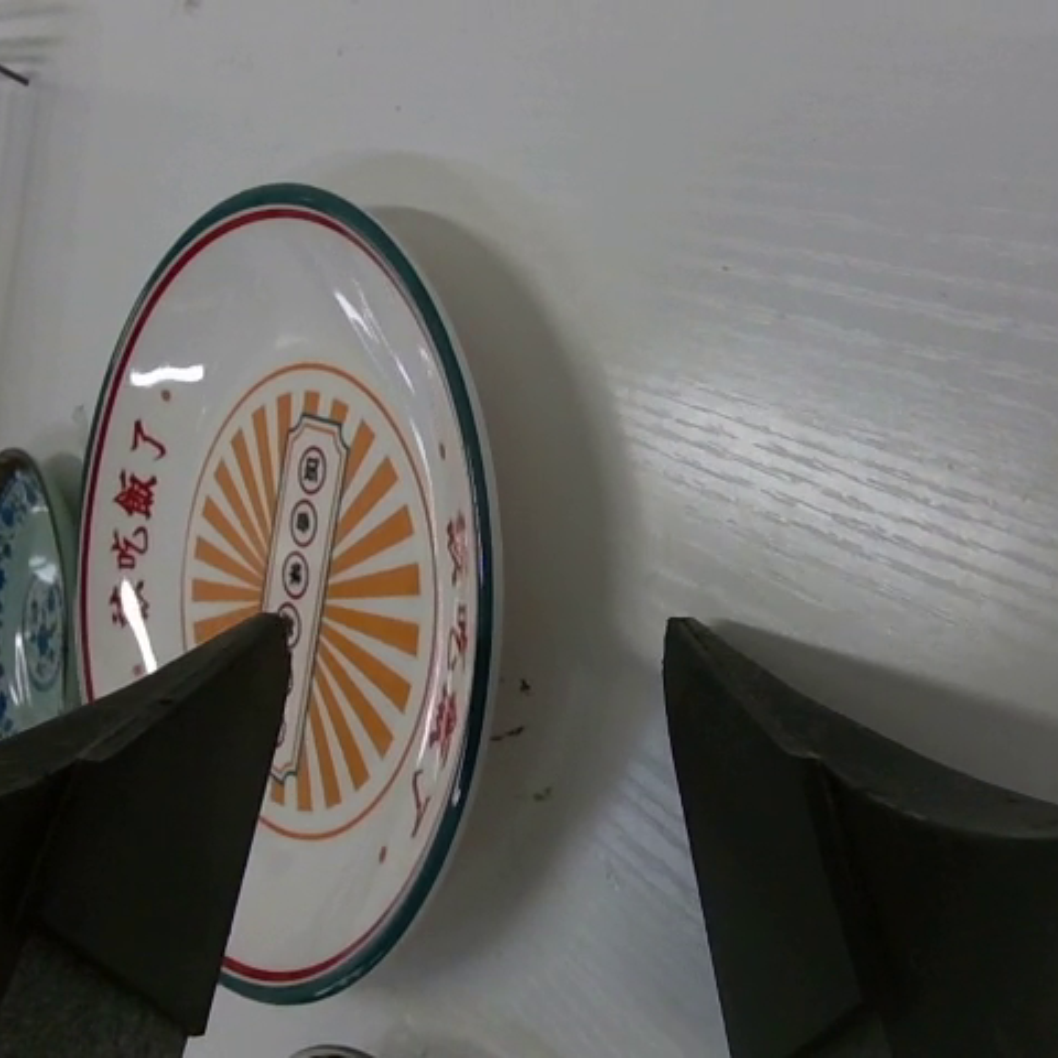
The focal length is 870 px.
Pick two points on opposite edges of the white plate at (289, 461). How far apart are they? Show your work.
True size ≈ 18.7 cm
Edges: (275, 1001), (303, 189)
Size in the image = √((303 − 275)² + (1001 − 189)²) = 812 px
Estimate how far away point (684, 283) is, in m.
0.154
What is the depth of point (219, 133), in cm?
27.8
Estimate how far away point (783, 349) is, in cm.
14.0
